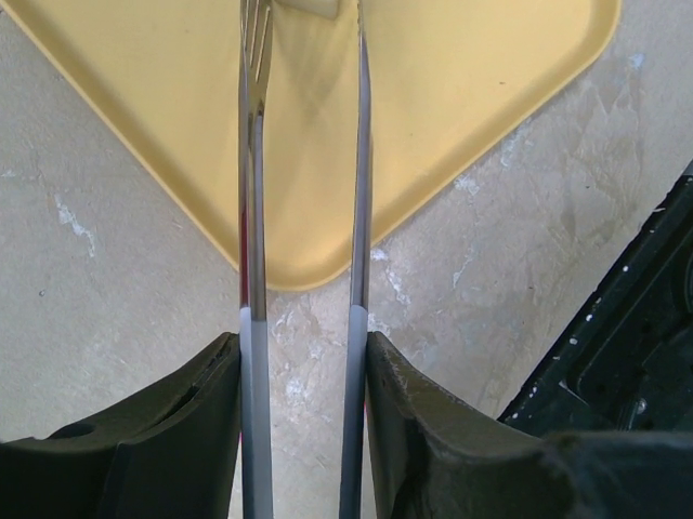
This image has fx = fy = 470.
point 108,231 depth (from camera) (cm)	20
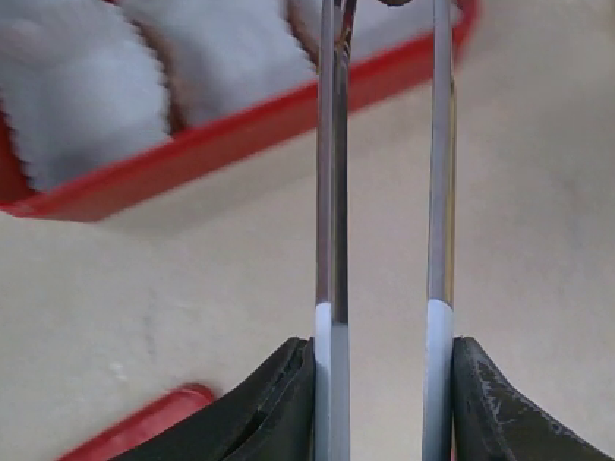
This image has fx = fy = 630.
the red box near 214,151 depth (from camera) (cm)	26
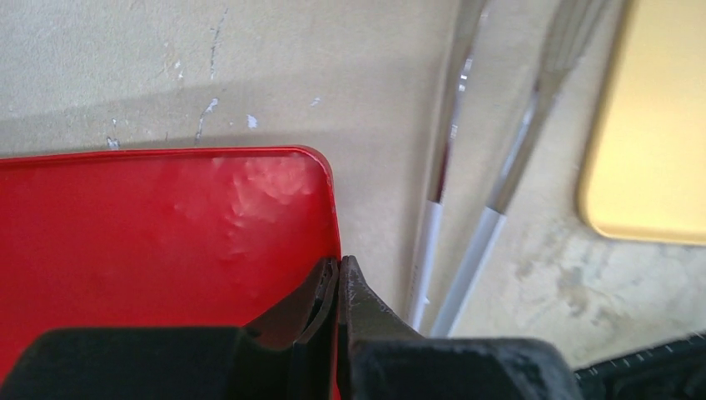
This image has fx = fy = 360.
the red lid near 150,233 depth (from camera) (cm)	18
